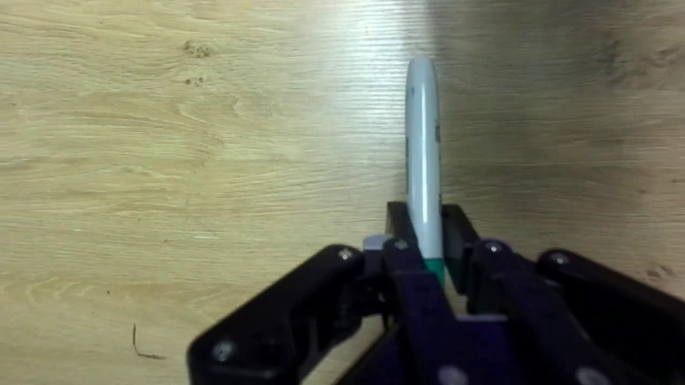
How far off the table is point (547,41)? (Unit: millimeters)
Approx. 0 millimeters.

